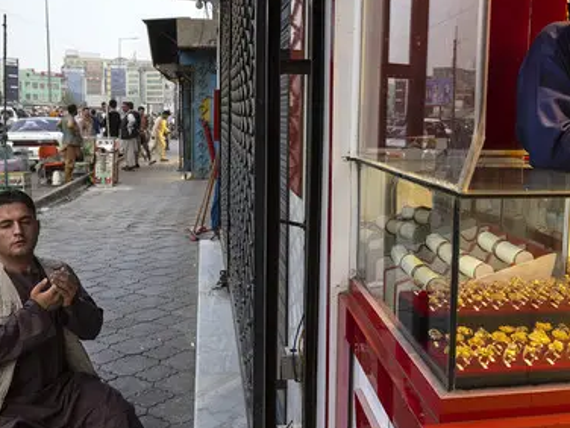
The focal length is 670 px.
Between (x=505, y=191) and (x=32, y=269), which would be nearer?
(x=505, y=191)

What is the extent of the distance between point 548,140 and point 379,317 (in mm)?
568

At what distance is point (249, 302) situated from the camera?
3.20 m

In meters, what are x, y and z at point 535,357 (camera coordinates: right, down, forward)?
(0.45, 0.26, 1.17)

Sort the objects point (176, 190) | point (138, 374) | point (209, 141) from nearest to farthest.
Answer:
point (138, 374) < point (209, 141) < point (176, 190)

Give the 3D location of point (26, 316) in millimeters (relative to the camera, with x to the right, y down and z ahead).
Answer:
(-1097, 434, 3023)

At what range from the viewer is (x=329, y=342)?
6.97 feet

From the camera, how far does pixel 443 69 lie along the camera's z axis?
1.31m

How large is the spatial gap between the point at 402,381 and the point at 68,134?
13930mm

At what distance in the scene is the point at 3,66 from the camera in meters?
20.8

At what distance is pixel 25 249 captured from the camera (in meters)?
3.22

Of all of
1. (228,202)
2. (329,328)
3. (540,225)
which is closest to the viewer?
(540,225)

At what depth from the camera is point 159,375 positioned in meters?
4.38

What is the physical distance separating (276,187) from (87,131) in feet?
77.5

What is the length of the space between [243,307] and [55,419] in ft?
3.46

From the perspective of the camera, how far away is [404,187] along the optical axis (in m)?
1.43

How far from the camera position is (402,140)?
160cm

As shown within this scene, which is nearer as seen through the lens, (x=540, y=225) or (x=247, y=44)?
(x=540, y=225)

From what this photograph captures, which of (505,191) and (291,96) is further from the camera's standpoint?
(291,96)

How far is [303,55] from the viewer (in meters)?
2.43

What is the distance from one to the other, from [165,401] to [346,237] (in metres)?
2.40

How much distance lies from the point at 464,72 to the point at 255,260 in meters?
1.21

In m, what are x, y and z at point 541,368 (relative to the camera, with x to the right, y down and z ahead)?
(0.45, 0.27, 1.15)
